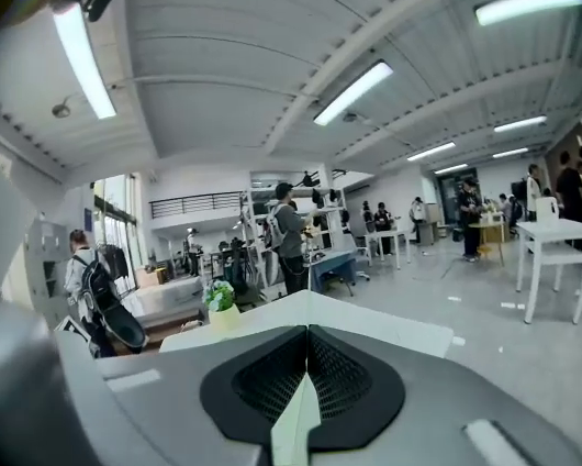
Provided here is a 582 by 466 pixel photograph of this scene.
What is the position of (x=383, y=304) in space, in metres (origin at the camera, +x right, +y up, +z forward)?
(1.120, -0.874, 1.717)

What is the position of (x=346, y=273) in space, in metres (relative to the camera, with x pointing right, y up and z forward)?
(0.792, -0.574, 2.247)

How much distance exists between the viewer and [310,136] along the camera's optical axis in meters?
3.054

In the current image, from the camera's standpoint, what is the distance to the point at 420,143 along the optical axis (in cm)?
326.8

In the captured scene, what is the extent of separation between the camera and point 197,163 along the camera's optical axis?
8.557 feet

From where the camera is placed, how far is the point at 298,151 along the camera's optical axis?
3.492 m

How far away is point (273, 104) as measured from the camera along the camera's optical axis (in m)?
2.065

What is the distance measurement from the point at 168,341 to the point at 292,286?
1.640m

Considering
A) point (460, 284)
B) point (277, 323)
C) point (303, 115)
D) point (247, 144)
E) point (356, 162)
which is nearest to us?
point (277, 323)

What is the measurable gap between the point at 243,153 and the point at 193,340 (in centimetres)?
315.2

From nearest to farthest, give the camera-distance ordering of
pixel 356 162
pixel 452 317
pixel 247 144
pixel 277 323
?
pixel 277 323 → pixel 452 317 → pixel 247 144 → pixel 356 162

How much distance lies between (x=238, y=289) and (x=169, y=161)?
2384 mm

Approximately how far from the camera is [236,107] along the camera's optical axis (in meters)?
1.977

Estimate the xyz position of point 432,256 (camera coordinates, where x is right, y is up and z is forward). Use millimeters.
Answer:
(3142, -488, 2922)

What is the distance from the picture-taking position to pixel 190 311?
2277 millimetres

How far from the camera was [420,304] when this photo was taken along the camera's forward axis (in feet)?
4.761

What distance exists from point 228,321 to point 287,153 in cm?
344.1

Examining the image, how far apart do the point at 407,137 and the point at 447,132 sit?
1016 millimetres

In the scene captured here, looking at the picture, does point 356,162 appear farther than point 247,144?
Yes

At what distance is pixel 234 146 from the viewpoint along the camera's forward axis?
2888 mm

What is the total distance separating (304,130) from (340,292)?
2908 mm

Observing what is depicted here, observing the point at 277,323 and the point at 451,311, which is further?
the point at 451,311

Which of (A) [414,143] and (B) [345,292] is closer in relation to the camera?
(B) [345,292]
